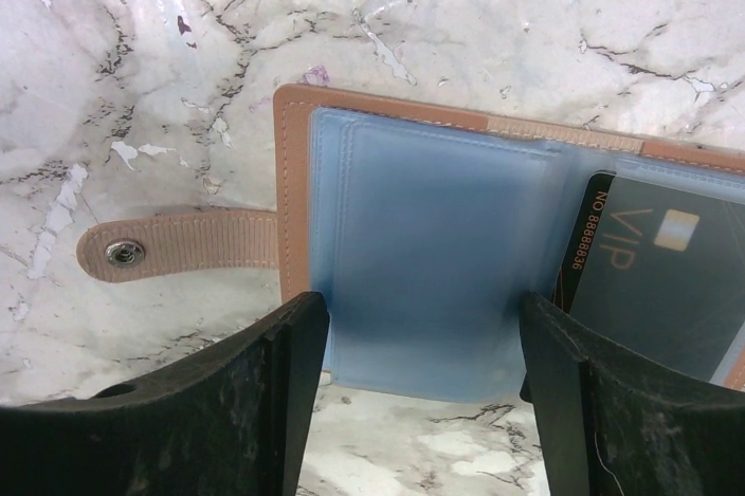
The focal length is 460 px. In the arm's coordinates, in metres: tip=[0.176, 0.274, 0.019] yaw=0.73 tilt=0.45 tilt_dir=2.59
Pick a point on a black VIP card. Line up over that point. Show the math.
Black VIP card: at (676, 252)
Spot straight below the gripper: (421, 302)
Offset right in the picture ~ 0.075 m
Offset up in the picture ~ 0.022 m
Picture right, in the arm's axes = (cos(yaw), sin(yaw)) = (cos(0.73), sin(0.73)) = (0.745, 0.667)
Picture up, in the arm's axes = (-sin(yaw), cos(yaw)) = (-0.667, 0.745)
Move = offset right * picture right + offset up * picture up = 0.075 * (0.745, 0.667) + 0.022 * (-0.667, 0.745) = (0.041, 0.066) m
Target = tip + move = (0.176, 0.274) + (0.041, 0.066) = (0.217, 0.340) m
Length of the move = sqrt(0.041**2 + 0.066**2) = 0.078 m
Lined up already (within 0.02 m)? 0.078 >= 0.02, so no
